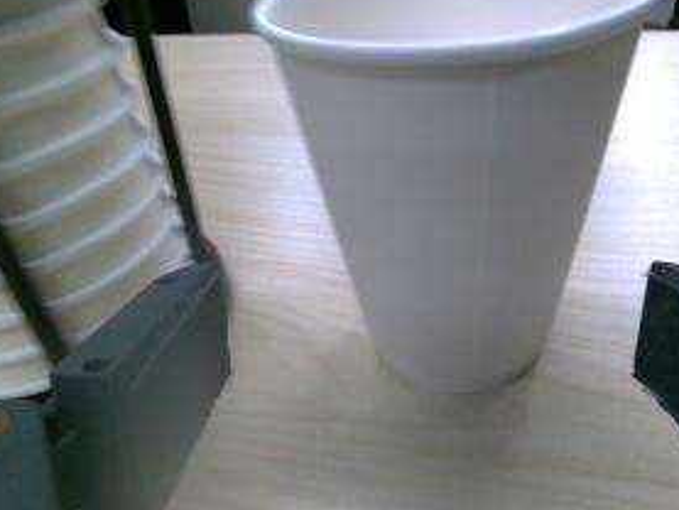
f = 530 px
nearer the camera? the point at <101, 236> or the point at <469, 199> the point at <469, 199>
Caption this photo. A plain white cup stands between dark gripper jaws, with a stack of nested cups to the left.
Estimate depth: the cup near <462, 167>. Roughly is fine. 4 in
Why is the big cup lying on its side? It isn't on its side; it is standing upright.
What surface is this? A light wood-grain tabletop
